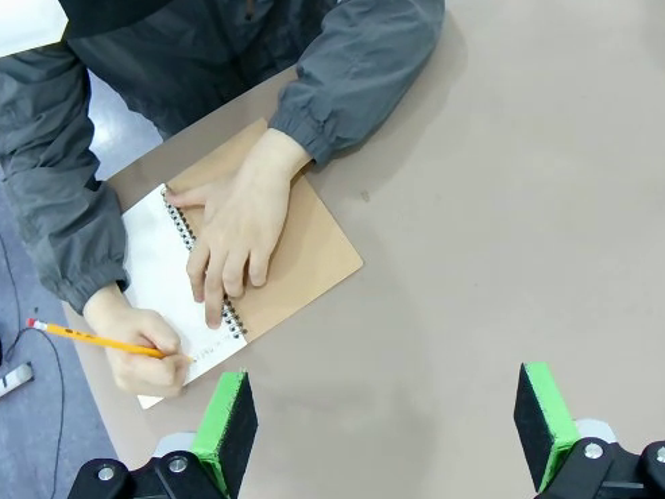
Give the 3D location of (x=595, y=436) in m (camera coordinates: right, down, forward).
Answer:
(0.060, 0.044, 0.097)

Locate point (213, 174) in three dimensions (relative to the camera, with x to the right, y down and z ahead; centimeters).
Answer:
(-13.2, -8.2, 52.6)

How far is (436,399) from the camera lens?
428 millimetres

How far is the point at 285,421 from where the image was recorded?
1.476 feet

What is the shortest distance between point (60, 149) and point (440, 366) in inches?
18.29

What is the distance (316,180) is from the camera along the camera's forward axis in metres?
0.502

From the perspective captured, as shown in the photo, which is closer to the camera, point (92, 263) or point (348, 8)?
point (348, 8)

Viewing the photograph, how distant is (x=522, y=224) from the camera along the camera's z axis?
0.449 meters

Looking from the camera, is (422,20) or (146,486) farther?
(422,20)

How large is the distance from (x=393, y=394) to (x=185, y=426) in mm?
215

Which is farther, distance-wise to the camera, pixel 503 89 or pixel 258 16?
pixel 258 16

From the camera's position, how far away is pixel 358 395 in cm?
44.3

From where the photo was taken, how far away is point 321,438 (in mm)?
439

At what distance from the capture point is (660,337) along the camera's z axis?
0.394 metres

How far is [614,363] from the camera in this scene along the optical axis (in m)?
0.400

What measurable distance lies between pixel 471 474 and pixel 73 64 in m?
0.601

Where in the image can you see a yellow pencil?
(92, 337)

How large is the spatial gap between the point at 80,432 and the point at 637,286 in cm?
156.8
